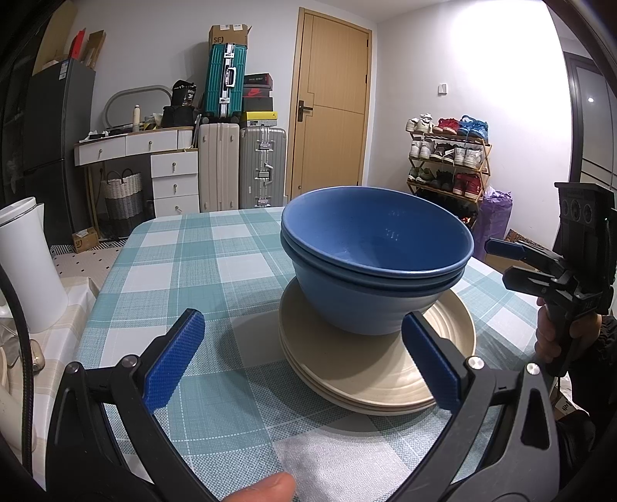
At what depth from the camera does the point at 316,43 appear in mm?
2028

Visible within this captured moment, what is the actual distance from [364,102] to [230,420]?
3195 millimetres

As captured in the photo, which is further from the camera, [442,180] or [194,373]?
[442,180]

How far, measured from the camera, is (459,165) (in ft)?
4.865

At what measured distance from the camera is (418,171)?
1.952 meters

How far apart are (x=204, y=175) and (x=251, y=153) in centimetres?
40.2

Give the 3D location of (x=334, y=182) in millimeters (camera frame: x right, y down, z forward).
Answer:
(399, -701, 2862)

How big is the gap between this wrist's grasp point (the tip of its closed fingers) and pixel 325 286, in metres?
0.025

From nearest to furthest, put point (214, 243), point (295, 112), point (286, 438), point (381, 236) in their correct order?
1. point (286, 438)
2. point (381, 236)
3. point (214, 243)
4. point (295, 112)

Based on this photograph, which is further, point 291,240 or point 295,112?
point 295,112

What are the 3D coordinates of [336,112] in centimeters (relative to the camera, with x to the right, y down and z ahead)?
(40.9, -150.2, 249.4)

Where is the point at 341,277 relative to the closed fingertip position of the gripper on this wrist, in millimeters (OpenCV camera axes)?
(24, -12, 7)

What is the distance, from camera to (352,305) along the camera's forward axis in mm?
147

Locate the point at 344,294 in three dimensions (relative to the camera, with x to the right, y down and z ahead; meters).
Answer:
(0.027, 0.035, 0.143)

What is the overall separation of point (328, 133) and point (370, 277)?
2.751 m

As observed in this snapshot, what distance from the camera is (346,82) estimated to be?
7.779ft

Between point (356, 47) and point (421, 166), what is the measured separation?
181.2 cm

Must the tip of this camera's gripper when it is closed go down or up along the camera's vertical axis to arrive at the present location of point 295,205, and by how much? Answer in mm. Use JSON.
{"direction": "up", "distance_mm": 66}

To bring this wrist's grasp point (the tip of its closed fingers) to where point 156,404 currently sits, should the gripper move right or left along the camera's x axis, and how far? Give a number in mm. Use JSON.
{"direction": "left", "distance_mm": 47}

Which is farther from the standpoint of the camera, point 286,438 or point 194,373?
point 194,373

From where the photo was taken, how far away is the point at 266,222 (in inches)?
23.77

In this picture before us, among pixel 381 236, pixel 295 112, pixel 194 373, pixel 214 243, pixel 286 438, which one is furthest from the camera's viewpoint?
pixel 295 112

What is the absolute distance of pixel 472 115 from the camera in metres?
1.503

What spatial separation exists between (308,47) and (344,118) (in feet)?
3.304

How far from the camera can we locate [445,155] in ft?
5.218

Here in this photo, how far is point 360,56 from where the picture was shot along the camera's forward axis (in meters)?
2.276

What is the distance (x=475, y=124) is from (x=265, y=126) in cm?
176.3
